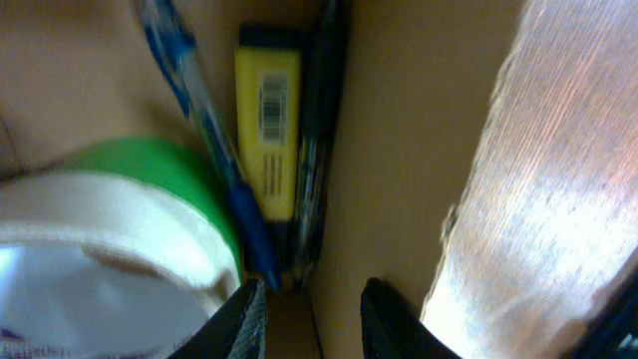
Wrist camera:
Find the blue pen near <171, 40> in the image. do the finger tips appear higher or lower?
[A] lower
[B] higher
[A] lower
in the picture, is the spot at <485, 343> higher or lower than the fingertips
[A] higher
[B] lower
[B] lower
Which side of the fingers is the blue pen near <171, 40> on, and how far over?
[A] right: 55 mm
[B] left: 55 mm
[B] left: 55 mm
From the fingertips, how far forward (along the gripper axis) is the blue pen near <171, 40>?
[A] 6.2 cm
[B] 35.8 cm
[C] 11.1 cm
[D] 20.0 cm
[A] 6.2 cm
